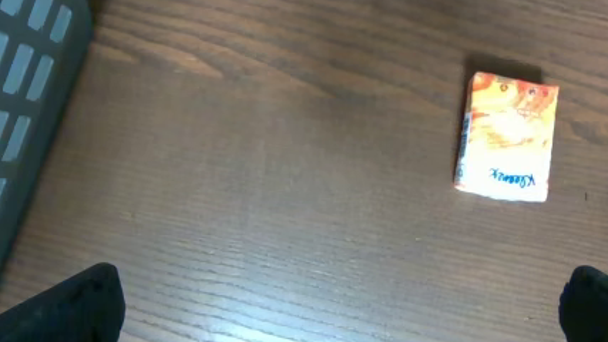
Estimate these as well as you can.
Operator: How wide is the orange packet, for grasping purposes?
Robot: 5.4 cm.
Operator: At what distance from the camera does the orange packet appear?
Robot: 28.7 cm.
